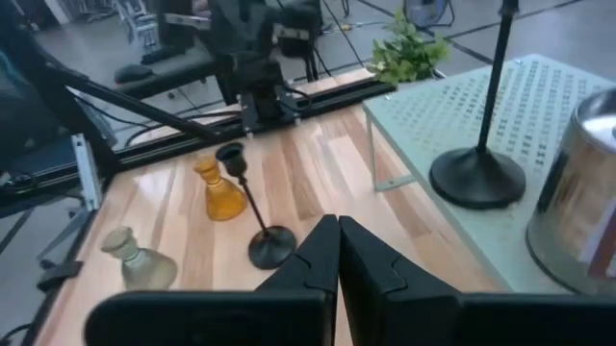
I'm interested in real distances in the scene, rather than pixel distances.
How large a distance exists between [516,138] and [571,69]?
14.8 cm

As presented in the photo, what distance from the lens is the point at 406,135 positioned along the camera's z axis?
31.0cm

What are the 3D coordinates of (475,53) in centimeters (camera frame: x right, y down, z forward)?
(135.4, -98.8, 251.4)

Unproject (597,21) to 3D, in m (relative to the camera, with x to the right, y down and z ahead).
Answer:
(2.474, -1.319, 2.671)

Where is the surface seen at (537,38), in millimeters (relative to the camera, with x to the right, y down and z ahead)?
(1962, -1170, 2656)

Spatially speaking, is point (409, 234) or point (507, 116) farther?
point (409, 234)

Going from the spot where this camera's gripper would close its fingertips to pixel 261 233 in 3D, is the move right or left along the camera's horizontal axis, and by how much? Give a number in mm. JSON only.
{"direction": "left", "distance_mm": 76}

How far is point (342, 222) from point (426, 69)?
0.516 meters

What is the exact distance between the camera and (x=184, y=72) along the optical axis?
0.924m

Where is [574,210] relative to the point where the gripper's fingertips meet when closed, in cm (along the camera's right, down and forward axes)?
(11.4, -0.2, 3.7)

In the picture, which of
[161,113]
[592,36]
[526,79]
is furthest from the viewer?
[592,36]

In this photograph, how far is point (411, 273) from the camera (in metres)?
0.065

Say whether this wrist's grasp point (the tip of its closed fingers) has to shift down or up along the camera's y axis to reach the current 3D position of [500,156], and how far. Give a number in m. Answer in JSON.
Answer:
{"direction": "up", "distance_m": 0.033}

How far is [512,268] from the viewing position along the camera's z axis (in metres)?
0.187

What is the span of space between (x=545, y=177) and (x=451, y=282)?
6.20 inches

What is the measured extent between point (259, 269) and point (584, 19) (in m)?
3.753

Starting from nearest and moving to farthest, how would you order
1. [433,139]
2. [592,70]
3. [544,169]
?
1. [544,169]
2. [433,139]
3. [592,70]

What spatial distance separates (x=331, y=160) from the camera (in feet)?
1.798

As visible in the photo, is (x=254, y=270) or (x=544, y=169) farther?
(x=254, y=270)

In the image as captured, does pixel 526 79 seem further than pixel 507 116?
Yes

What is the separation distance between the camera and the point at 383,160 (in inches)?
20.45

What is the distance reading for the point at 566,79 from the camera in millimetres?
332

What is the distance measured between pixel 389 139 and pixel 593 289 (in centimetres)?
19.7

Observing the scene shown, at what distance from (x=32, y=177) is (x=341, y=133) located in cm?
66.9

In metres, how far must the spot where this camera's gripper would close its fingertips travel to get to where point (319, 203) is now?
0.367

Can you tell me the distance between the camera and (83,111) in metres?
0.571

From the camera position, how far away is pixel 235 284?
394 mm
